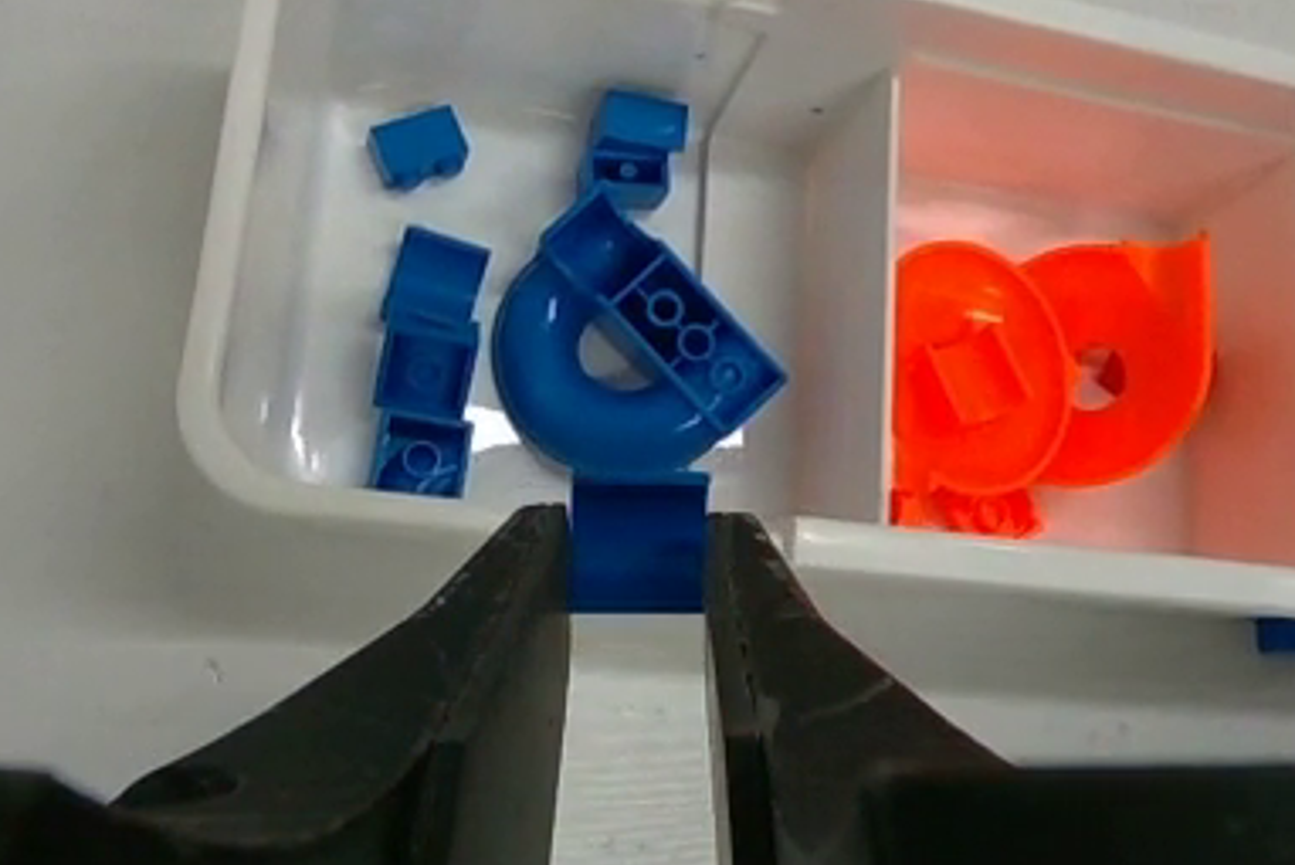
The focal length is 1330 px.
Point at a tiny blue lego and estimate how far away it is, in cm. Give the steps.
Location: (435, 283)
Edges: (424, 321), (448, 236)
Size in pixels = sqrt((448 - 424)^2 + (321 - 236)^2) = 88 px
True size ≈ 1.6 cm
Depth = focal length * true size / size in pixels = 1330 * 1.6 / 88 = 24.2 cm
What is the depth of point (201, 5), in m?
0.243
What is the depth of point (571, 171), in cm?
25.4
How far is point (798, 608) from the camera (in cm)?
11.3
